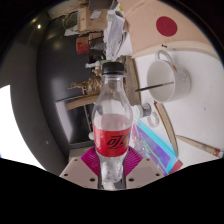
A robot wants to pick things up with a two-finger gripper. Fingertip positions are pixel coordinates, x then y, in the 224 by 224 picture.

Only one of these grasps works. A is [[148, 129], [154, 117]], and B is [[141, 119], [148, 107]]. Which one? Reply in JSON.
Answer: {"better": "B", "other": "finger_hits_object"}

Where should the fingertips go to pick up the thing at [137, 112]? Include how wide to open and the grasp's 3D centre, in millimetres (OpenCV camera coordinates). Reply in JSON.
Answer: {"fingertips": [[142, 100], [144, 120]], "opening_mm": 85, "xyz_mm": [126, -3, 336]}

